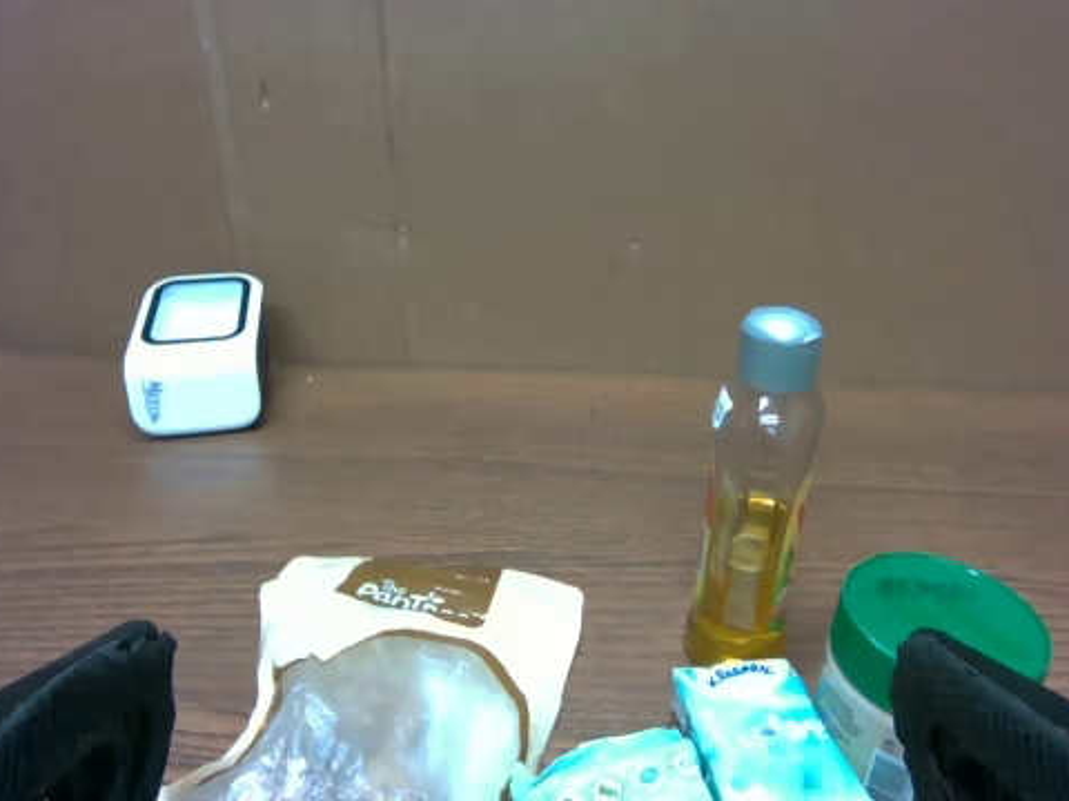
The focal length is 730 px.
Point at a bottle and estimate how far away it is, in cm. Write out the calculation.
Pixel: (769, 401)
Opposite edges: (709, 481), (804, 493)
Span in pixels = sqrt((804 - 709)^2 + (493 - 481)^2) = 96 px
True span: about 3.7 cm
Depth = focal length * true span / span in pixels = 730 * 3.7 / 96 = 28.1 cm
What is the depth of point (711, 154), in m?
0.549
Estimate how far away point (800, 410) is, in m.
0.277
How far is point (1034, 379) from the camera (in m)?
0.601
